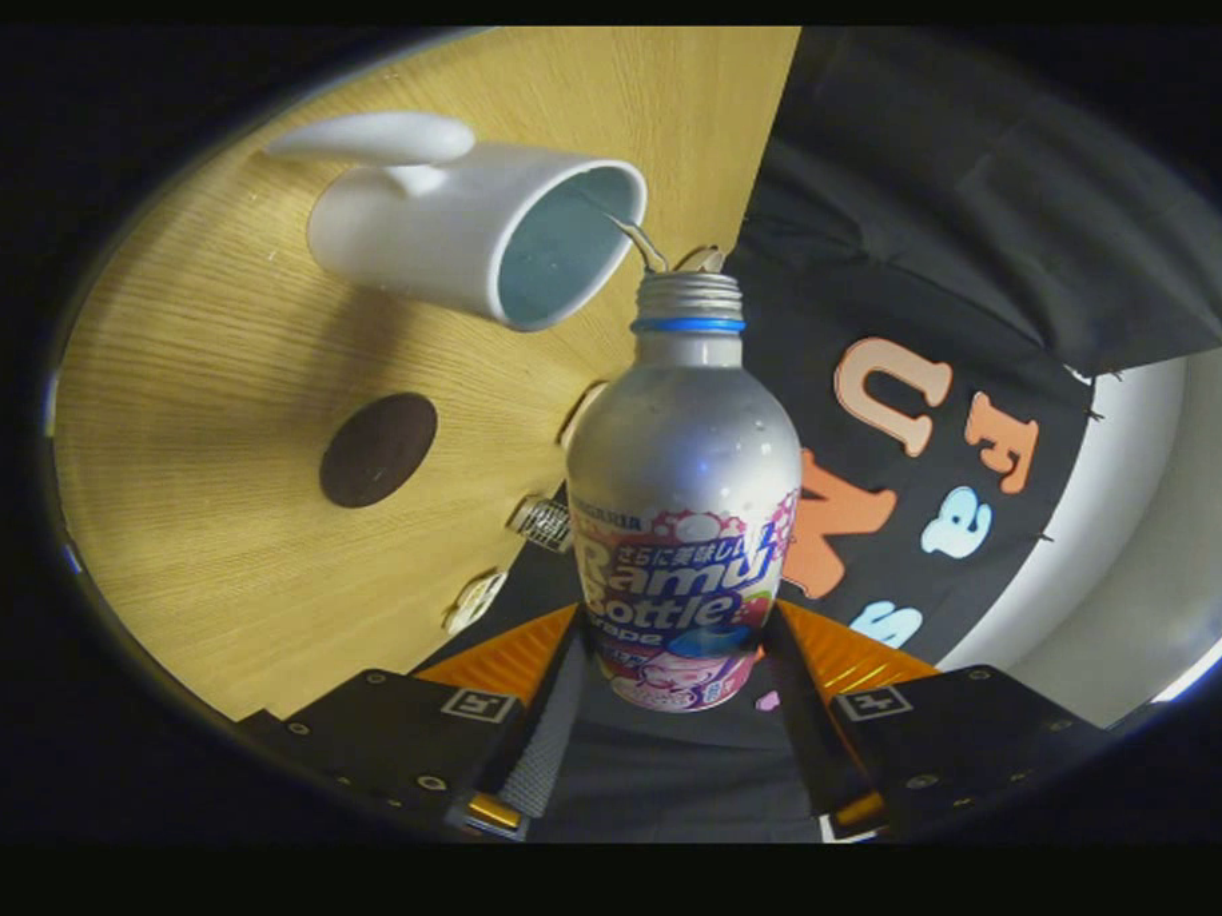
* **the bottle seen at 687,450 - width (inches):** 2.2
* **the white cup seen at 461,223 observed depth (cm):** 9.3
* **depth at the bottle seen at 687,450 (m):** 0.092
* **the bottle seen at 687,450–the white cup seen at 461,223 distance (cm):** 9.3
